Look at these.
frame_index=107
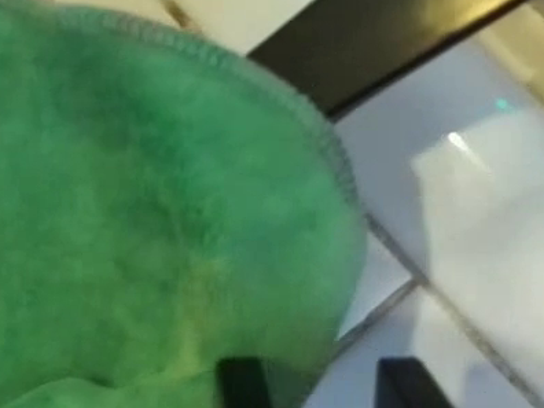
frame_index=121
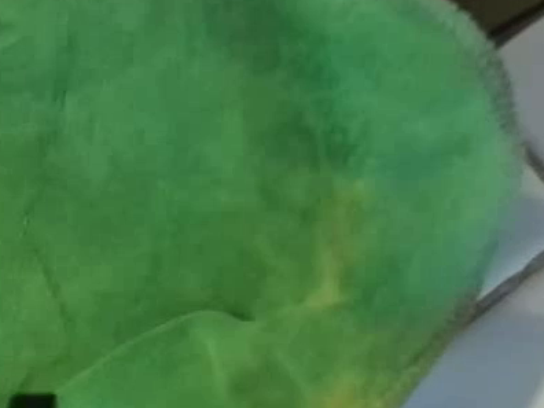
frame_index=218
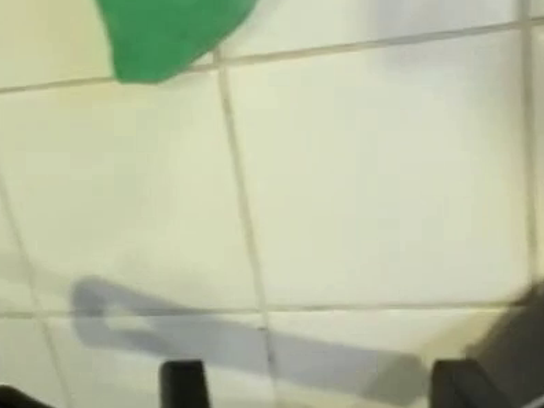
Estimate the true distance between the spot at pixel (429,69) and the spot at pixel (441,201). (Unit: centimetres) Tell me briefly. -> That's roughly 5.4 cm.
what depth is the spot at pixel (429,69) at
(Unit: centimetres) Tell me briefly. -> That's 39.0 cm.
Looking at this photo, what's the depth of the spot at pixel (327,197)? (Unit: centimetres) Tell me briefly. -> Approximately 42.2 cm.
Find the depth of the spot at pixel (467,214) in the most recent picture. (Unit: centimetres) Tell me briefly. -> About 41.2 cm.
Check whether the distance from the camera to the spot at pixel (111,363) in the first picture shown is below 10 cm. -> no
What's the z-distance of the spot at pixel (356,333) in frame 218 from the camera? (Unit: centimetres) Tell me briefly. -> 44.8 cm, roughly.
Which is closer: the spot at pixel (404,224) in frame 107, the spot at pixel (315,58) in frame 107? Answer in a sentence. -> The closer one is the spot at pixel (315,58) in frame 107.
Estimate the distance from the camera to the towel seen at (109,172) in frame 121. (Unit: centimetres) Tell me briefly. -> The depth is 20.1 cm.
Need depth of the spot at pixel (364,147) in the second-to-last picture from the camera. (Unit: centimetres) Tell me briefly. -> I'd say 17.5 cm.
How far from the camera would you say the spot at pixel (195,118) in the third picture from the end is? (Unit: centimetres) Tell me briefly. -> Estimated at 17.6 cm.
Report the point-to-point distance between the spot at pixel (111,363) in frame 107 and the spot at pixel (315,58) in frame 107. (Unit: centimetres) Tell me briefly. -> Around 6.8 cm, point to point.
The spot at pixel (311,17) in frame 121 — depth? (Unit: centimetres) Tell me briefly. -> Roughly 17.8 cm from the viewpoint.
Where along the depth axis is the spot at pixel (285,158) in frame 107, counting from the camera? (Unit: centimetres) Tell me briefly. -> Approximately 17.2 cm.
